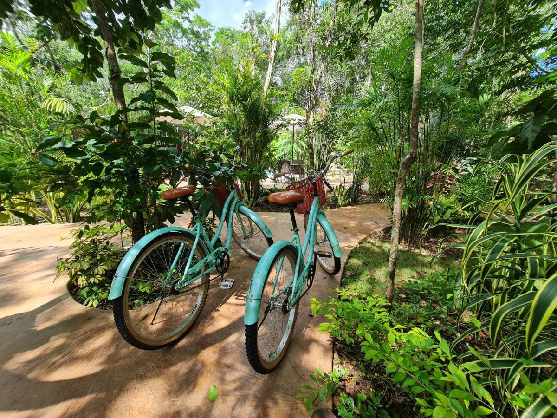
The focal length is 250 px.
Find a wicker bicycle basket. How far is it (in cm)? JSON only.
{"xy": [308, 194], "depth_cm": 186.8}
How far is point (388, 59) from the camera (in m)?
2.117
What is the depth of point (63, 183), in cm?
144.2
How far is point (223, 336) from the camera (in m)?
1.560
